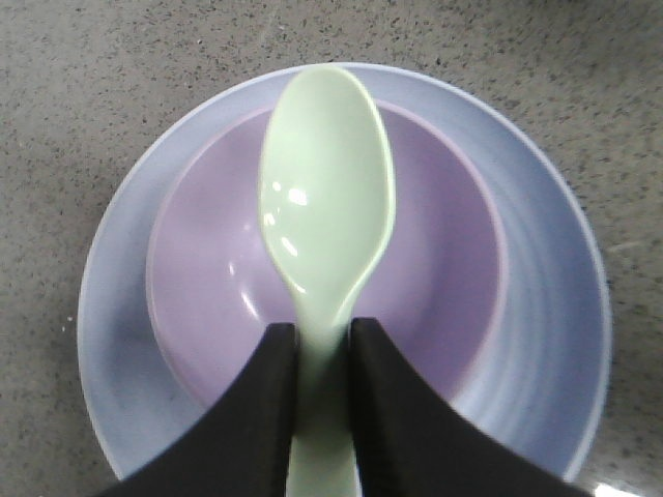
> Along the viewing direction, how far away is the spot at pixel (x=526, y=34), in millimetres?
267 millimetres
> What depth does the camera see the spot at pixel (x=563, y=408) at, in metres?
0.194 metres
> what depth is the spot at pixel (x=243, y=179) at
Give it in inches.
9.4 inches
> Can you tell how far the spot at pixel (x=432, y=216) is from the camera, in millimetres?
217 millimetres
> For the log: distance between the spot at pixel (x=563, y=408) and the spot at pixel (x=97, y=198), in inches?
9.8 inches
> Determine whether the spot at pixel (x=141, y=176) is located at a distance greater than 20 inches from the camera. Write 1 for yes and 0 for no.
0
